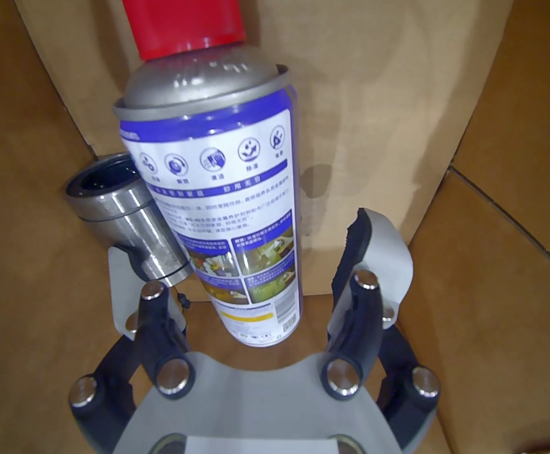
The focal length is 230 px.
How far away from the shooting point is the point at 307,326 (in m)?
0.220

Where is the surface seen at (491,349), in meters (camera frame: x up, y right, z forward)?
(-0.070, 0.124, 0.120)

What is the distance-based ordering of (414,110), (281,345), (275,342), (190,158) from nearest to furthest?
(190,158)
(414,110)
(275,342)
(281,345)

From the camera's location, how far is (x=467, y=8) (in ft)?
0.275

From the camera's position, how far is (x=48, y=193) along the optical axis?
0.094 metres

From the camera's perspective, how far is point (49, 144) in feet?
0.312

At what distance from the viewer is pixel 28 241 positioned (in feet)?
0.273

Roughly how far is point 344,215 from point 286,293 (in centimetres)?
7.8

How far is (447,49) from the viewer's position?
3.75 inches

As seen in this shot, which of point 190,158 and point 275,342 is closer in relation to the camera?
point 190,158

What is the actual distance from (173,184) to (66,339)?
9.8 cm

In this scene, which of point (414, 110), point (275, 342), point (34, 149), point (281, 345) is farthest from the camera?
point (281, 345)

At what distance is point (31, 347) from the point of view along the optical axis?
0.080 m

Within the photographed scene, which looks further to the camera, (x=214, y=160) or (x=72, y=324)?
(x=72, y=324)

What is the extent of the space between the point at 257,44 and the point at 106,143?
0.096 m

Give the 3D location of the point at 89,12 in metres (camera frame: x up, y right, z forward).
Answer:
(0.087, -0.076, 0.077)

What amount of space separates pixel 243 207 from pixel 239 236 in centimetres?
1.2

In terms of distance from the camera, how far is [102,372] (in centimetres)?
7.0

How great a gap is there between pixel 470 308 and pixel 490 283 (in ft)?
0.079

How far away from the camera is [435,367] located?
6.68 inches

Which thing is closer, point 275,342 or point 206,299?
point 275,342

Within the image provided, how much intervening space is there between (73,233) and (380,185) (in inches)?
7.06

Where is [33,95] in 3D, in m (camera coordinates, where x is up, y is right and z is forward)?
(0.058, -0.107, 0.086)
